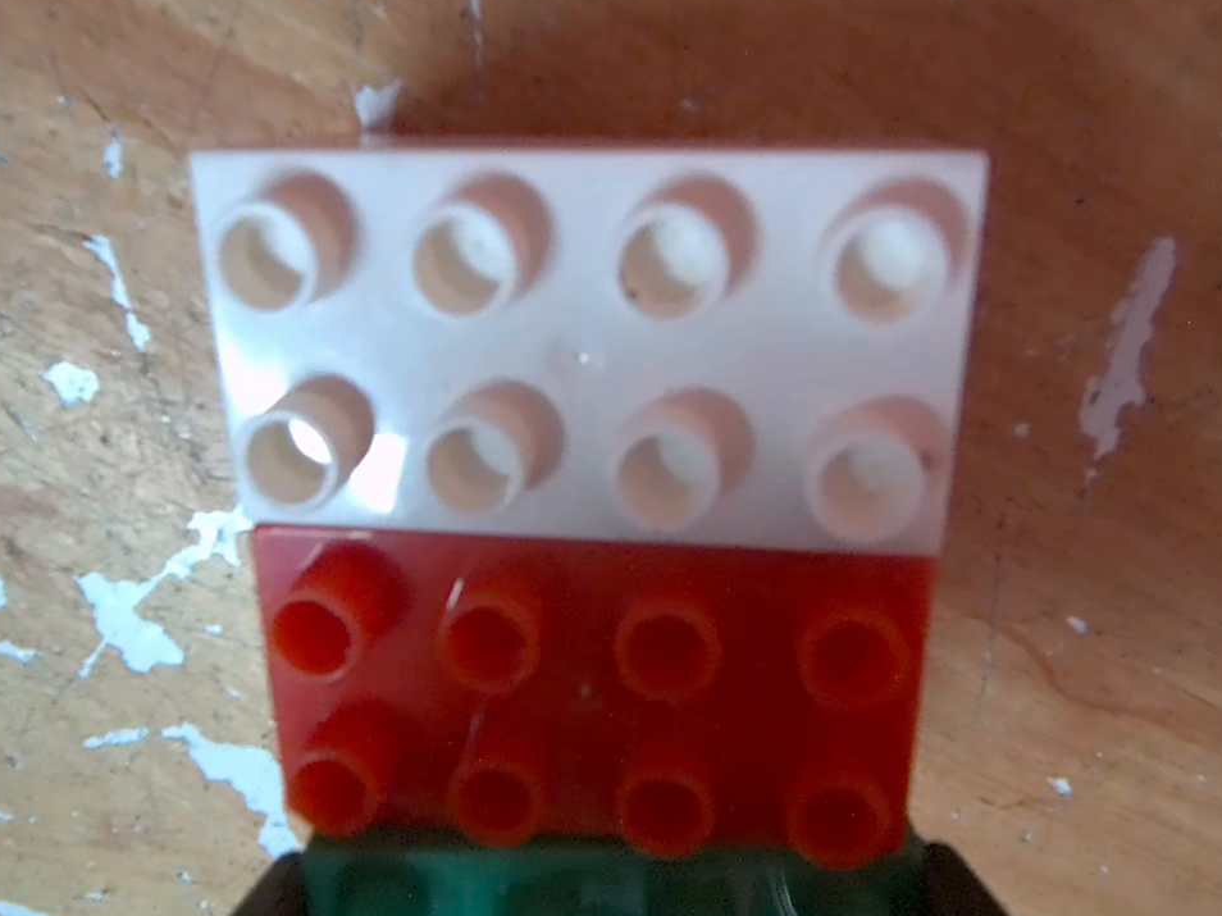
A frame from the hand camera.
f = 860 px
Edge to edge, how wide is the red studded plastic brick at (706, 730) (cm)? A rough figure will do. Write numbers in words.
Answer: Three centimetres.
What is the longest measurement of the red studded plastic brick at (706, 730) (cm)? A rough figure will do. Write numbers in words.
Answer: Six centimetres.
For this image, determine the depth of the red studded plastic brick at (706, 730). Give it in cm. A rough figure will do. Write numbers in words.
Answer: Eight centimetres.
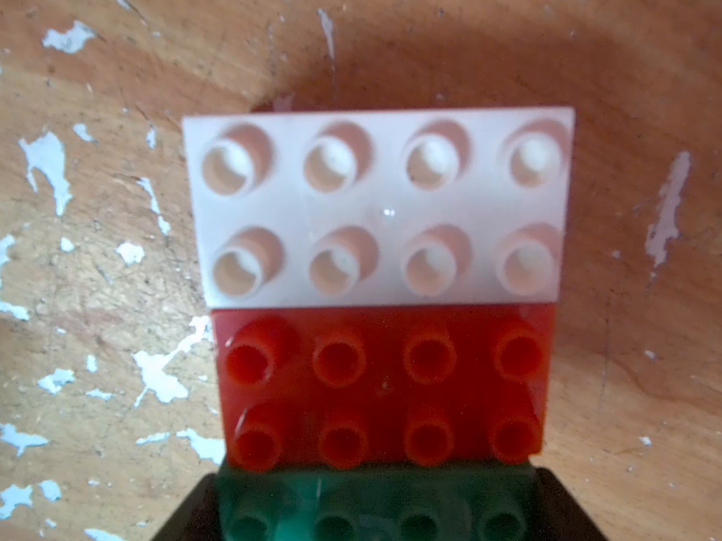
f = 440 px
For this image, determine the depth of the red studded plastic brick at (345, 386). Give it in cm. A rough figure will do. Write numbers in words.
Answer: Eight centimetres.
